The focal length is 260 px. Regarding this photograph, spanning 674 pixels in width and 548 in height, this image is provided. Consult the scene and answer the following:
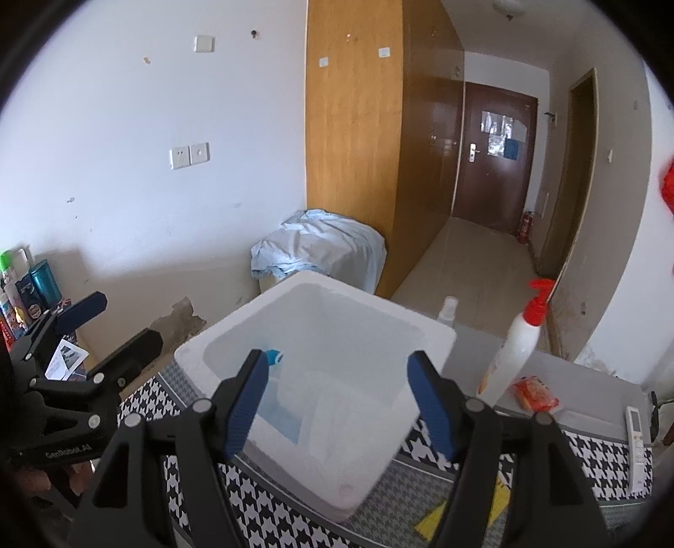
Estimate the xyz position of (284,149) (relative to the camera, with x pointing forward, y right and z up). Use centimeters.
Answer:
(126.1, -29.0, 75.4)

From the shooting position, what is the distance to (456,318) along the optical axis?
5.271 ft

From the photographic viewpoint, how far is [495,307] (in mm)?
1692

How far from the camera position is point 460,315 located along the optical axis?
1.625m

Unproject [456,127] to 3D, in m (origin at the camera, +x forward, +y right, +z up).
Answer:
(2.420, 1.433, 1.902)

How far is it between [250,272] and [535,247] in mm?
2975

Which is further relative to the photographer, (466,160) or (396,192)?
(466,160)

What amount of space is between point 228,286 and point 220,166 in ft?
1.997

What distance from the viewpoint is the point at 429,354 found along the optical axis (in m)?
0.189

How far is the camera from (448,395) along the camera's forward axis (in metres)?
0.079

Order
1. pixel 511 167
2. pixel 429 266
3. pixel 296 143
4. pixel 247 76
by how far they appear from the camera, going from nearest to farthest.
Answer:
pixel 247 76 → pixel 296 143 → pixel 429 266 → pixel 511 167

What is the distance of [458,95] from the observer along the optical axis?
2.164m

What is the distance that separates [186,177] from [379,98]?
3.212 ft

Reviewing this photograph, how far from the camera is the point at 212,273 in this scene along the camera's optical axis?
1156 millimetres

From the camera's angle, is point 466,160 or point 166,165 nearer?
point 166,165

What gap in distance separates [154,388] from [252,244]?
1.096m

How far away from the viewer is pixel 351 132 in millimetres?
1205
